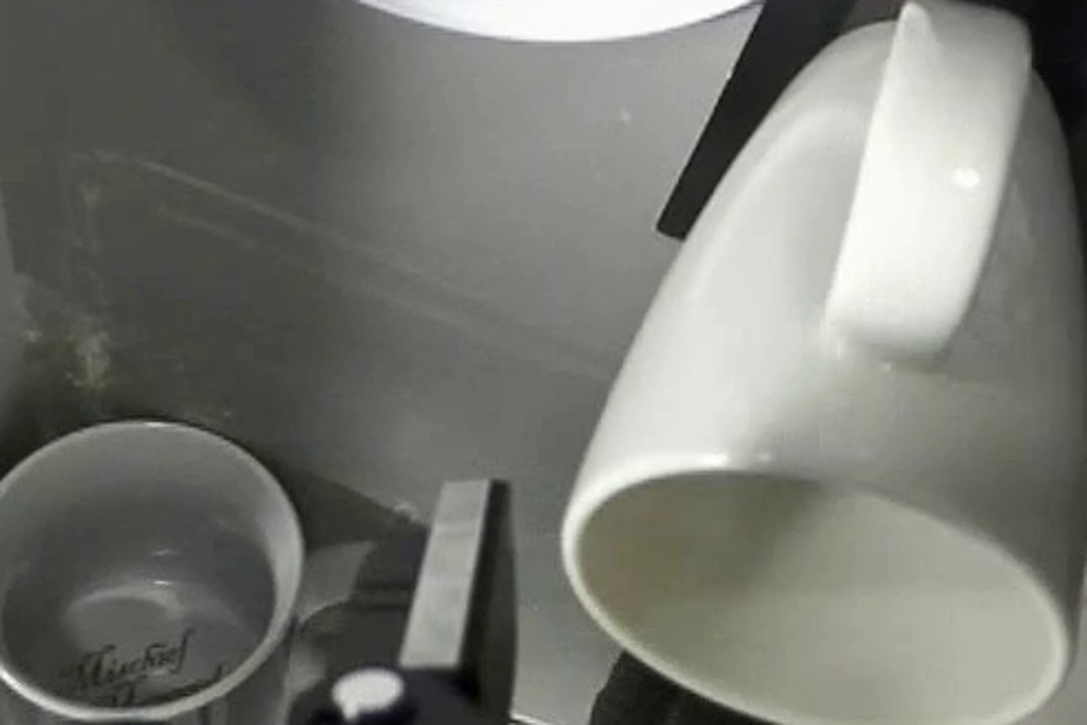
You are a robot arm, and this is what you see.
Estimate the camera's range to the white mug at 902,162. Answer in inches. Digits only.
7
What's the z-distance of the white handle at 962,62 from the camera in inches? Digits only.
8
